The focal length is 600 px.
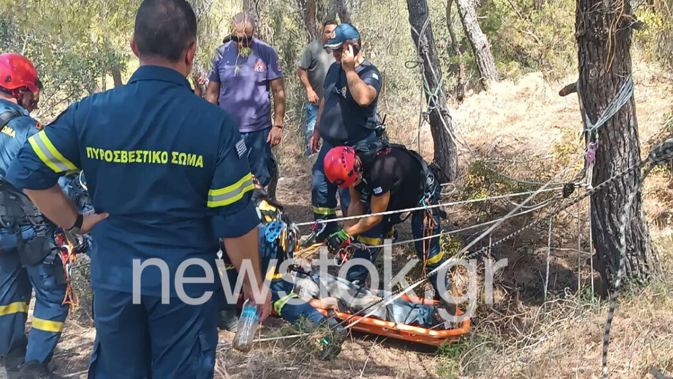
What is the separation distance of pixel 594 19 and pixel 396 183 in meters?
1.60

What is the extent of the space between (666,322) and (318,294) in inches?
87.8

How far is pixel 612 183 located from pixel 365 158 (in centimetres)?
165

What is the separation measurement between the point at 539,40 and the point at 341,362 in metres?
8.46

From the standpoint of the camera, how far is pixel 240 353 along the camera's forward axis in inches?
161

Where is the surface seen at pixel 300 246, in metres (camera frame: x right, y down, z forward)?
(-0.27, 0.43, 4.56)

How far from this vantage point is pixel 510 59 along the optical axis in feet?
39.3

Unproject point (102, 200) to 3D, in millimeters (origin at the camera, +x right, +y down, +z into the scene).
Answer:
(-815, 38, 2090)

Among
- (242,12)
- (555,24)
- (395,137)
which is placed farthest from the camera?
(555,24)

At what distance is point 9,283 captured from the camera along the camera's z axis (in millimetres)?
3523

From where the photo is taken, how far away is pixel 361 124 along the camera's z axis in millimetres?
4910

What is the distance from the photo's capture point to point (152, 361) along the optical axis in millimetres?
2225

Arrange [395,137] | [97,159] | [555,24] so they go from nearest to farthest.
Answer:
[97,159], [395,137], [555,24]

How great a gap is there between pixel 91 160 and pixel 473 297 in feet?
11.2

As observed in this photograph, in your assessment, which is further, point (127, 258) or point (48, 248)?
point (48, 248)

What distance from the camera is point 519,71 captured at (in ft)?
34.8

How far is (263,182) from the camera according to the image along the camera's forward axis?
565 centimetres

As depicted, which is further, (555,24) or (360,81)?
(555,24)

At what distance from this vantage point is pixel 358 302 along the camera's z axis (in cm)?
438

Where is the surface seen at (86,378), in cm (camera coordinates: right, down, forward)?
(-162, 122, 388)

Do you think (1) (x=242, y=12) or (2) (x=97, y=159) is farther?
(1) (x=242, y=12)

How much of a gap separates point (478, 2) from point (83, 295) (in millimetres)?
9958

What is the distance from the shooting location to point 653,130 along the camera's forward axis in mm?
6180
